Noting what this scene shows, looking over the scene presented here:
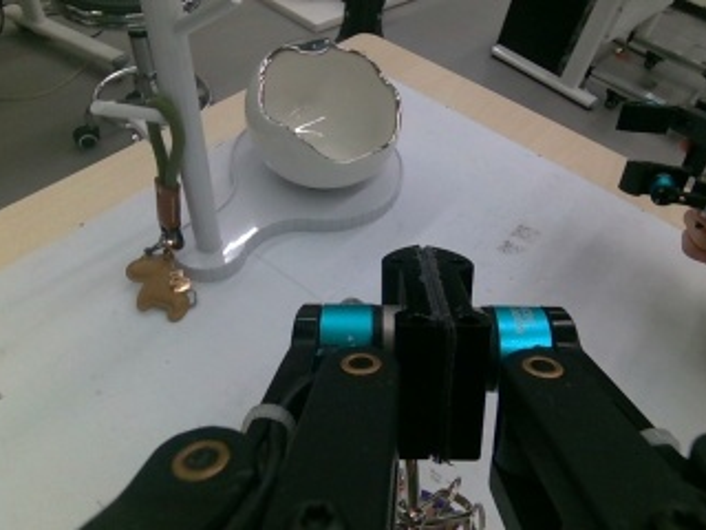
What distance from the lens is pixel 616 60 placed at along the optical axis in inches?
83.89

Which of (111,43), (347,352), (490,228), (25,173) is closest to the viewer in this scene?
(347,352)

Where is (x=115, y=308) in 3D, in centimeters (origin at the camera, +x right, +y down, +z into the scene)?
(-17.4, 3.2, 36.0)

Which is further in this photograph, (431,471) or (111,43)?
(111,43)

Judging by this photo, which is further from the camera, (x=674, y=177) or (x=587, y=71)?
(x=587, y=71)

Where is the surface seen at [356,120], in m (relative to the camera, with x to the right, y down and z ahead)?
(0.004, -0.137, 0.453)

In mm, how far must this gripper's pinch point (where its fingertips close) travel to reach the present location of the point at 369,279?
289

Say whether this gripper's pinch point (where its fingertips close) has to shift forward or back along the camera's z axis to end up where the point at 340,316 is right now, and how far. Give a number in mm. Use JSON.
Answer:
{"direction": "back", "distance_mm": 23}

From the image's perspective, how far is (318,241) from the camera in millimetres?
422

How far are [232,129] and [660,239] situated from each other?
470 mm

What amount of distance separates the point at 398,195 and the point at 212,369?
240mm

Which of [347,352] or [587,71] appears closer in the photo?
[347,352]

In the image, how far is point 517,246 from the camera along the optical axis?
447mm

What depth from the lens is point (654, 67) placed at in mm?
2135

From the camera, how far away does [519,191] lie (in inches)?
19.64

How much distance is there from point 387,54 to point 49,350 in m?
0.569

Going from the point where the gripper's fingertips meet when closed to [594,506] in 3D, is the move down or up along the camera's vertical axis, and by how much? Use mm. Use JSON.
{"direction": "down", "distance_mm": 17}

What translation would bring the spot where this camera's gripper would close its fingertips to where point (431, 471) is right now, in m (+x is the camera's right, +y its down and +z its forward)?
(0.036, 0.127, 0.196)

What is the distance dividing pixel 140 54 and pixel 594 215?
3.996ft

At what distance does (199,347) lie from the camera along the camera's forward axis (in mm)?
346

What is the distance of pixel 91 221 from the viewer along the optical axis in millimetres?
407

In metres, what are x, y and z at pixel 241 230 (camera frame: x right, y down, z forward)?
(-0.092, -0.028, 0.402)

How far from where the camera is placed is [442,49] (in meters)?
1.994

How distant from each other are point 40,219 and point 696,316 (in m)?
0.588

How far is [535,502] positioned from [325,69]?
0.423 m

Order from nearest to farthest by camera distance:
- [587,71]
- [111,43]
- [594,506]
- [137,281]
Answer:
[594,506]
[137,281]
[111,43]
[587,71]

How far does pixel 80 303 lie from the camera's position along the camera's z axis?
0.358 m
